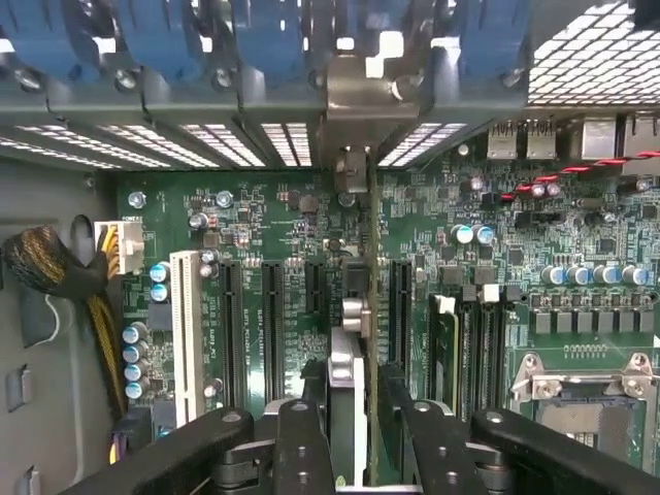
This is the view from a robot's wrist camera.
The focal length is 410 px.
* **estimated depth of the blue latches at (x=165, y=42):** 7 cm
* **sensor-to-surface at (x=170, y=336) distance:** 20 cm
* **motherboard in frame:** Yes
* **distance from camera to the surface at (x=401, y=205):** 20 cm
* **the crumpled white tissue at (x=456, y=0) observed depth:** Not in this picture
